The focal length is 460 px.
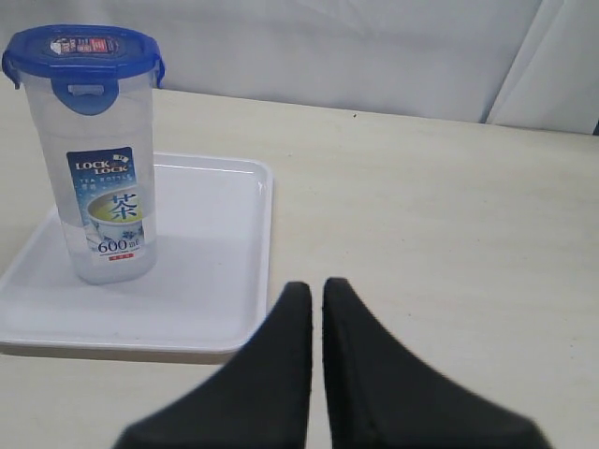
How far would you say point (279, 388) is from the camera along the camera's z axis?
2.62 inches

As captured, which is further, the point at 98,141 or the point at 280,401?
the point at 98,141

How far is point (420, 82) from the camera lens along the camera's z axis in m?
0.71

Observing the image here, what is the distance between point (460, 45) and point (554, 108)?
0.19 meters

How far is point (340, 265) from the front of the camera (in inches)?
16.65

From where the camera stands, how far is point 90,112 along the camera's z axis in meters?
0.28

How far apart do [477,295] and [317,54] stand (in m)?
0.43

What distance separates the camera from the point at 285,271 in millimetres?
406

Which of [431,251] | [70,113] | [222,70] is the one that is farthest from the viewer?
[222,70]

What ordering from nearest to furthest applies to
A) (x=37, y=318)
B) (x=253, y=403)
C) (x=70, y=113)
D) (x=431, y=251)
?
(x=253, y=403) < (x=70, y=113) < (x=37, y=318) < (x=431, y=251)

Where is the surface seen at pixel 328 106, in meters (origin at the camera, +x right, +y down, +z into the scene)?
(0.048, -0.157, 0.734)

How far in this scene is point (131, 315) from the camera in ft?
1.15

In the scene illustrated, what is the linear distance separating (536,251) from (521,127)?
1.090 ft

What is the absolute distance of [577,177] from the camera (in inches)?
24.99

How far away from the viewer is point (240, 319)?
14.18 inches

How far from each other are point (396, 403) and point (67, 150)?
0.935 feet

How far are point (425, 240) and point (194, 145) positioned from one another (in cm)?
29.7

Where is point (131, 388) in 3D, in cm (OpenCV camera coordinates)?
(-10.9, 12.0, 30.4)

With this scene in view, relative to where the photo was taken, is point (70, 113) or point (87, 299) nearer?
point (70, 113)

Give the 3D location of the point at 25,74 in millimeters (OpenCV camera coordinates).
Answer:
(-152, -73, 259)

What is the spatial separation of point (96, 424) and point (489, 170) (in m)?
0.54

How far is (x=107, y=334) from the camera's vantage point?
333 millimetres
